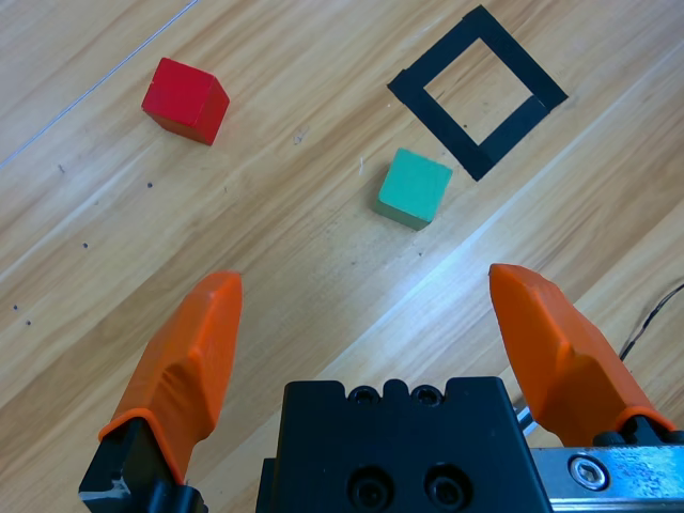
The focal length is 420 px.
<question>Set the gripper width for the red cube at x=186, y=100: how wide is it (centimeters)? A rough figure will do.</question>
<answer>about 5 cm</answer>
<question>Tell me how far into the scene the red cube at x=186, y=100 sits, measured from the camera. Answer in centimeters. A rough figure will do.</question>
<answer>about 28 cm</answer>
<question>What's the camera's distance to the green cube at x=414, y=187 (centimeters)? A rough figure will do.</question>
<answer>about 28 cm</answer>
